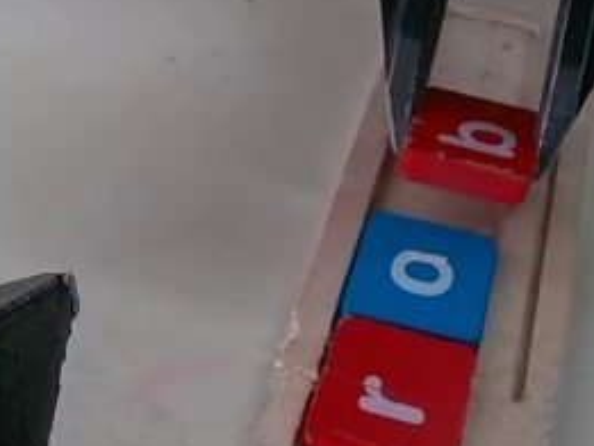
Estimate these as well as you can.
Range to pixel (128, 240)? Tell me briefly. That's 21.2 centimeters.
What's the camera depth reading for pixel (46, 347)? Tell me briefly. Roughly 9.0 centimeters from the viewpoint.
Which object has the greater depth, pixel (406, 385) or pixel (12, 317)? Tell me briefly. That would be pixel (406, 385).
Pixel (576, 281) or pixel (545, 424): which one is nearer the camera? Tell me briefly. Should be pixel (545, 424).
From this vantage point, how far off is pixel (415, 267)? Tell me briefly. Close to 19.9 centimeters.
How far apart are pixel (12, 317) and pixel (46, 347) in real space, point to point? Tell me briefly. About 1.0 centimeters.
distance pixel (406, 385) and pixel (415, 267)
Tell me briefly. That's roughly 3.0 centimeters.
